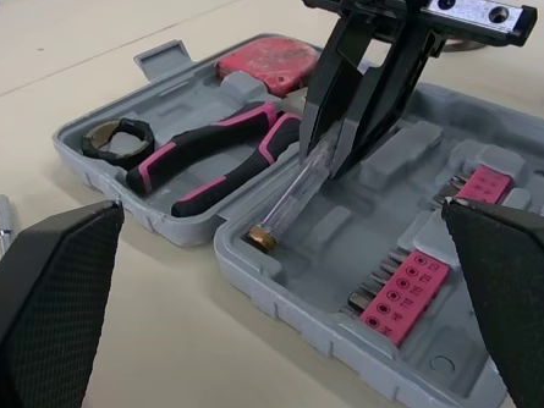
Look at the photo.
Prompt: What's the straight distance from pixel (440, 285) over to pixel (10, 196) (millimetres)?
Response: Best guess: 222 millimeters.

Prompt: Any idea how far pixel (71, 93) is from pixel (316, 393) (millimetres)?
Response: Close to 283 millimeters.

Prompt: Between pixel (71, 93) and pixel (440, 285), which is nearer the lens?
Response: Should be pixel (440, 285).

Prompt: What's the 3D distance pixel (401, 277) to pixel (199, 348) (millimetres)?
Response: Somewhere around 85 millimeters.

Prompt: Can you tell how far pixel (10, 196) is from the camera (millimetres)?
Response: Somewhere near 254 millimeters.

